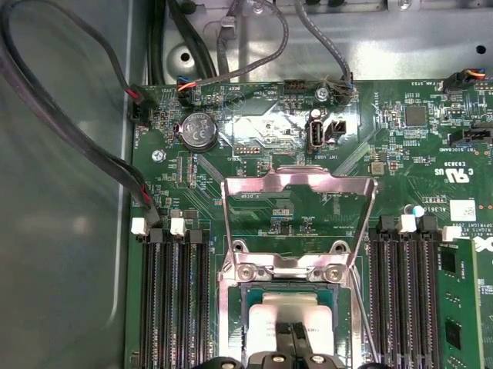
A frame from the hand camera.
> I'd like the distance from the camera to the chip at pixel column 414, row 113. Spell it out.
seven inches
